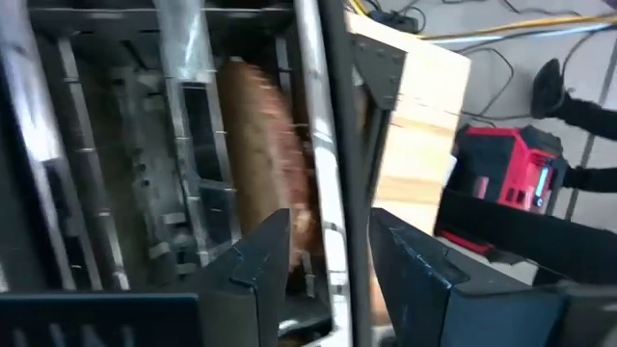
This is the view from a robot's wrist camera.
Can you tell how far pixel (422, 109) is from the camera?
[A] 36.9 centimeters [B] 77.2 centimeters [C] 17.6 centimeters
=> [A] 36.9 centimeters
In three-dimensional space, how far apart are pixel (336, 146) and pixel (418, 173)?
[A] 14.0 centimeters [B] 28.6 centimeters [C] 119.1 centimeters [D] 58.4 centimeters
=> [B] 28.6 centimeters
Looking at this photo, what's the depth of pixel (565, 225)?
[A] 46.7 centimeters [B] 101.5 centimeters [C] 21.4 centimeters
=> [A] 46.7 centimeters
Is it the case that pixel (394, 82) is closer to the camera than pixel (418, 173)?
[A] No [B] Yes
=> [B] Yes
how about pixel (336, 146), is it farther than 29 centimeters from the camera
[A] No [B] Yes
=> [A] No
is pixel (302, 297) closer than 9 centimeters to the camera
[A] Yes [B] No
=> [B] No
